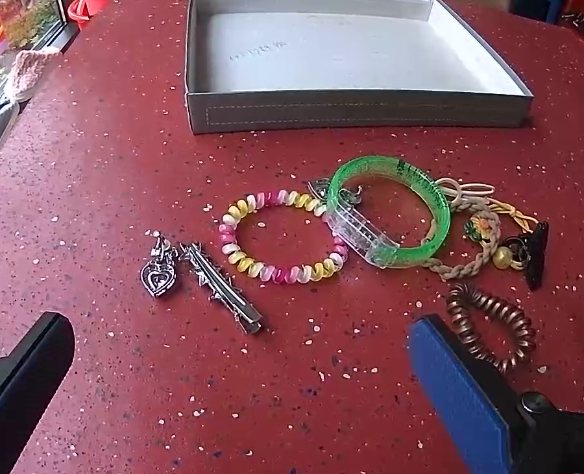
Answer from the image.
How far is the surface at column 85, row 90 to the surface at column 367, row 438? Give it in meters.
roughly 0.33 meters
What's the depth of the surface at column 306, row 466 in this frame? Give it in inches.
6 inches, roughly.
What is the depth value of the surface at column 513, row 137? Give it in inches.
That's 12 inches.
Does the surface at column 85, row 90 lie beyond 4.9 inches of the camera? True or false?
true
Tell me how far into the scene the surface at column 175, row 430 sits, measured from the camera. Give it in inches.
Around 6 inches.
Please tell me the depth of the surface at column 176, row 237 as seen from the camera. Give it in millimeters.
224 millimeters, roughly.
